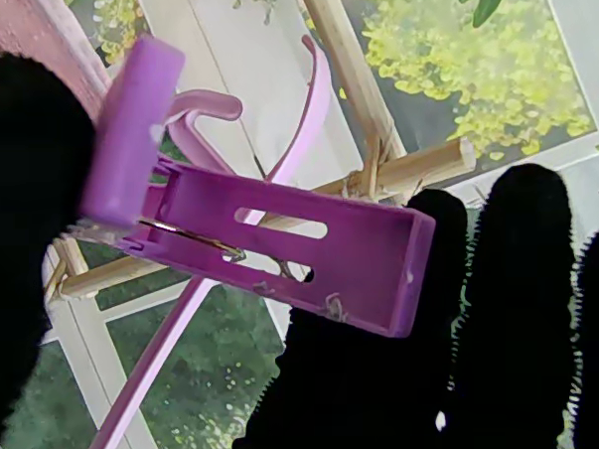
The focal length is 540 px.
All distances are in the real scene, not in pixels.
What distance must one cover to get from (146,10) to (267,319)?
308 mm

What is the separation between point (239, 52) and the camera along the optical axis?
480mm

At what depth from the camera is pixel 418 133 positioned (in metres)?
0.46

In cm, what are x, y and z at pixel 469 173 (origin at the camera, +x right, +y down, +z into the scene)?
(14.0, -4.2, 44.8)

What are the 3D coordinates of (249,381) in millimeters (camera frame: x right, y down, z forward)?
(-51, 163, 560)

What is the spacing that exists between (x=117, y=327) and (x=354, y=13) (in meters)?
0.41

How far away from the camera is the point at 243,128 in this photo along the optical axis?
0.51 m

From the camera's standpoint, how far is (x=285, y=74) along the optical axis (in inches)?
18.98

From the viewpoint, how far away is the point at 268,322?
532 millimetres

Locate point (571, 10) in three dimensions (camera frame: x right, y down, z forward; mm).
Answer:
(200, -157, 399)

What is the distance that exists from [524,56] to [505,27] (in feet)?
0.09

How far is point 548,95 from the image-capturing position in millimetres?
419

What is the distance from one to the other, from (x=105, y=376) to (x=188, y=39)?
0.39 meters

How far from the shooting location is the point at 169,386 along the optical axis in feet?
1.96

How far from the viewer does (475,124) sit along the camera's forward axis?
1.444 feet

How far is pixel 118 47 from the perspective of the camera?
512 mm

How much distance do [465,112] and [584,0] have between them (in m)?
0.11
